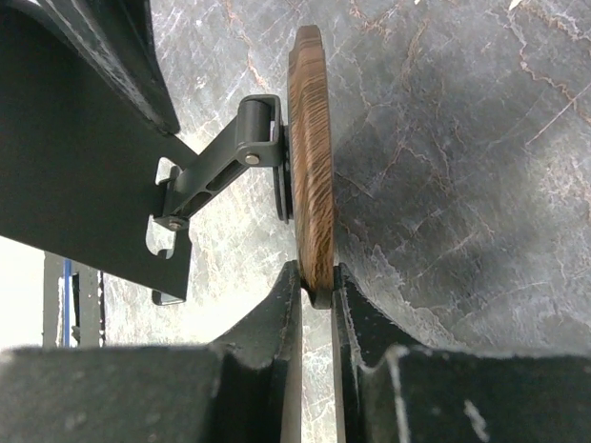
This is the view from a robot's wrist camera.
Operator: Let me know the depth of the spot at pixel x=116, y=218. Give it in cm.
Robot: About 14.8 centimeters.
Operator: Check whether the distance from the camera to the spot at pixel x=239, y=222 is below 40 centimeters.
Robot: yes
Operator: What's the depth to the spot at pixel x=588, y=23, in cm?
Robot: The depth is 12.3 centimeters.
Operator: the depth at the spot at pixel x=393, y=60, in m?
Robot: Roughly 0.174 meters from the viewpoint.
